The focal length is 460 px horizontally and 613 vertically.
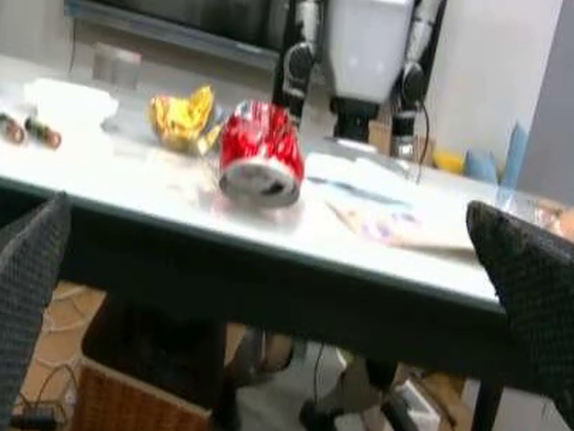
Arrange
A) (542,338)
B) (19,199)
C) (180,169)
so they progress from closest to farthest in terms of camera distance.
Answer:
(542,338) → (19,199) → (180,169)

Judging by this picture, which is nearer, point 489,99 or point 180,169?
point 180,169

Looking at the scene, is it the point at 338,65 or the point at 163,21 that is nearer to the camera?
the point at 338,65

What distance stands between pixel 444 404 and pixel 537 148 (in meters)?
0.87

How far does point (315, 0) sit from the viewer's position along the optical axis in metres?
1.15

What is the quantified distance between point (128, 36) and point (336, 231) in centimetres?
239.8

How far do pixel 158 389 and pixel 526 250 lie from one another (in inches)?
38.57

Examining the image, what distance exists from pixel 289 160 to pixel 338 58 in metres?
0.89

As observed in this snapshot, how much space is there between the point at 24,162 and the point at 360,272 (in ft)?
0.71

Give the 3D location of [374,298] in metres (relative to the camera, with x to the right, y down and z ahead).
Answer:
(0.052, 0.037, 0.287)

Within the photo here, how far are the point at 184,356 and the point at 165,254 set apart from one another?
116.8 cm

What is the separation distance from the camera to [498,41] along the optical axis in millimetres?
2682

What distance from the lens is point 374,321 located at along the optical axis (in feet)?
0.96

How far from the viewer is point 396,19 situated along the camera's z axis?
1124mm

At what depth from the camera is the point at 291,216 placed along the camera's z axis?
1.104 feet

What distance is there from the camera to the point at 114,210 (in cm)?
25.3

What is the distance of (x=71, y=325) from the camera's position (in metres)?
1.68

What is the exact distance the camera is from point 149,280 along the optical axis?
0.27 m

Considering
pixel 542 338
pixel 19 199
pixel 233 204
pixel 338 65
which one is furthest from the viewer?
pixel 338 65

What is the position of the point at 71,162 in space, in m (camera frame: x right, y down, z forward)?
(-0.151, -0.028, 0.302)

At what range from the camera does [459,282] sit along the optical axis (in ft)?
1.00

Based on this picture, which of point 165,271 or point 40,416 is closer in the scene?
point 165,271

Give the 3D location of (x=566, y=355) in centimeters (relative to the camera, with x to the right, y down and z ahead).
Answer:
(5.4, 2.0, 9.8)
